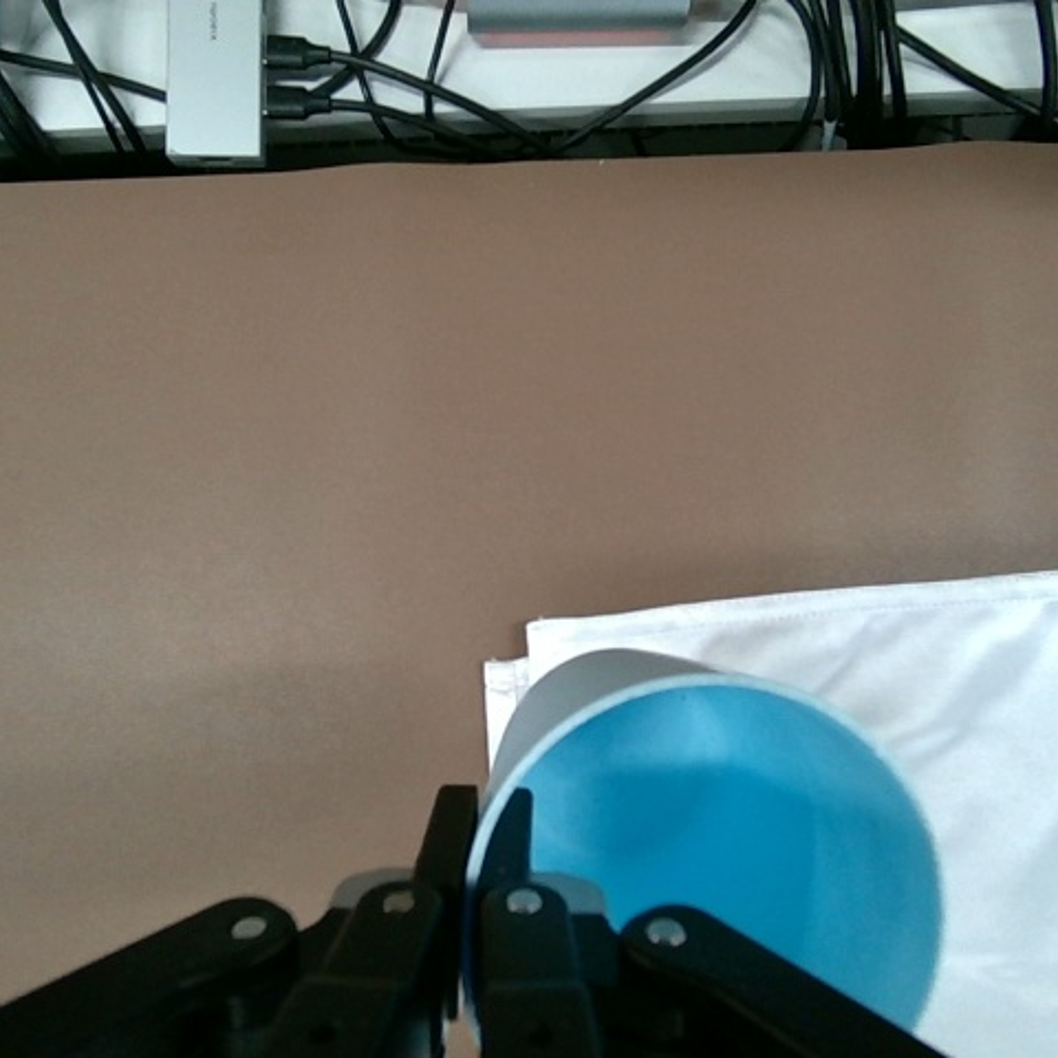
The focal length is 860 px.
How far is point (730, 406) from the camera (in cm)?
35.0
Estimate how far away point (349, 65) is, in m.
0.361
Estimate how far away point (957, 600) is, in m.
0.343
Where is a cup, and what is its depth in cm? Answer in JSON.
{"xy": [730, 860], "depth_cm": 19.0}
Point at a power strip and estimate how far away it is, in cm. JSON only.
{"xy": [223, 89], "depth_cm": 35.3}
